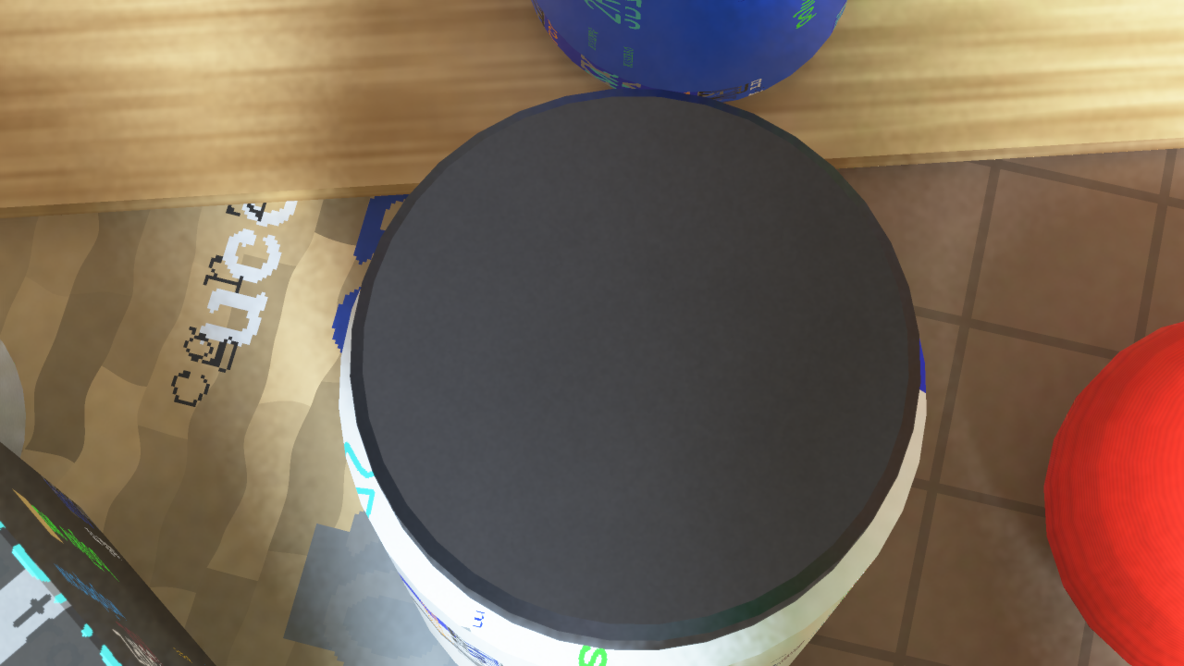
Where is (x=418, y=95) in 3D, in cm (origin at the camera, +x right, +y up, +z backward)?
(-3.5, 4.8, -43.6)

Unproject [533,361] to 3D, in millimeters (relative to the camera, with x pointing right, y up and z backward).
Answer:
(-8, -4, -306)

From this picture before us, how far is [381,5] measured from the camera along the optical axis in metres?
0.441

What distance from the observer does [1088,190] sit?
0.441 meters

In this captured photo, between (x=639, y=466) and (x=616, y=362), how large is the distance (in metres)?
0.015

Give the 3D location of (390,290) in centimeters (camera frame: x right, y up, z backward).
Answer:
(-2.9, 0.6, -30.9)

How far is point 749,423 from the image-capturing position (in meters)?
0.304

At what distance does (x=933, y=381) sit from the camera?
43.0cm

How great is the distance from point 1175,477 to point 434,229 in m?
0.137

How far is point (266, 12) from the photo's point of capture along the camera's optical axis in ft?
1.447

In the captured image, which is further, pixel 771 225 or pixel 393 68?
pixel 393 68

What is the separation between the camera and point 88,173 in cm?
43.2

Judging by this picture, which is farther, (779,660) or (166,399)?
(166,399)

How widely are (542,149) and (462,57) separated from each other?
0.422ft

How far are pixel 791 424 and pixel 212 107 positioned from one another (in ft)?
0.583

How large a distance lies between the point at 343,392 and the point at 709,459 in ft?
0.193

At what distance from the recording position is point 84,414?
425mm

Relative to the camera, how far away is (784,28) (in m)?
0.403

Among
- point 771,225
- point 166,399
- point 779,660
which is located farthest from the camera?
point 166,399

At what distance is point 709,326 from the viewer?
0.308m

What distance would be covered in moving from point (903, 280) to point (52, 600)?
0.129m

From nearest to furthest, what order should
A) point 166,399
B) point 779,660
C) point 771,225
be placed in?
point 771,225
point 779,660
point 166,399
